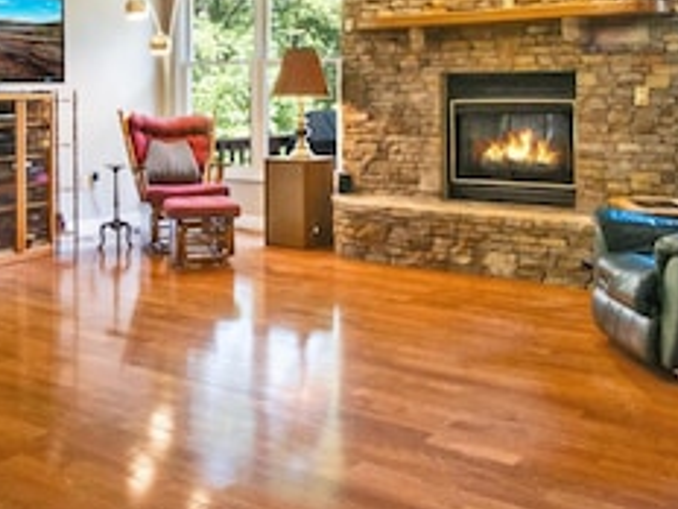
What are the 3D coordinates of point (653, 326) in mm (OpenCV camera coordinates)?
(1311, 276, 3908)

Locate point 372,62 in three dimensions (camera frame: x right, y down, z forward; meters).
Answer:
(0.25, -1.48, 6.68)

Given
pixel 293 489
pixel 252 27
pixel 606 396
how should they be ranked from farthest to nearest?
pixel 252 27
pixel 606 396
pixel 293 489

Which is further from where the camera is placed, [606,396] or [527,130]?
[527,130]

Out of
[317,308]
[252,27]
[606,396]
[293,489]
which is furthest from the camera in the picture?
[252,27]

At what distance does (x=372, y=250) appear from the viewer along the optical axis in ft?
21.1

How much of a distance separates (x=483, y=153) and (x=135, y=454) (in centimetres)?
408

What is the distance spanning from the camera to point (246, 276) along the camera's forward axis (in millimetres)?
5907

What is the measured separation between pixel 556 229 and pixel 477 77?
1.34m

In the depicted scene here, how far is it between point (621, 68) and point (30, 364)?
4.02m

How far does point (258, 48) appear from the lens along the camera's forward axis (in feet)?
24.8

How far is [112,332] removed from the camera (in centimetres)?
450

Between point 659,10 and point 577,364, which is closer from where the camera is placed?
point 577,364

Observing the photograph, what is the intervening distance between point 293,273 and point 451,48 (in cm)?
200

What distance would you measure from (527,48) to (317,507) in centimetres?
420

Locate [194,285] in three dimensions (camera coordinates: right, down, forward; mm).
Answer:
(-924, 173, 5617)

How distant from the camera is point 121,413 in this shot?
3.38m

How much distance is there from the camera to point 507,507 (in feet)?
8.97

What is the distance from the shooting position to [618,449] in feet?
10.4

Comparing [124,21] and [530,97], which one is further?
[124,21]

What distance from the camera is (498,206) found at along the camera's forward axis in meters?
6.20

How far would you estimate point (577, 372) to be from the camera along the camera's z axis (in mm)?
3992

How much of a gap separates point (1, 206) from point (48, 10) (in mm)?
1627
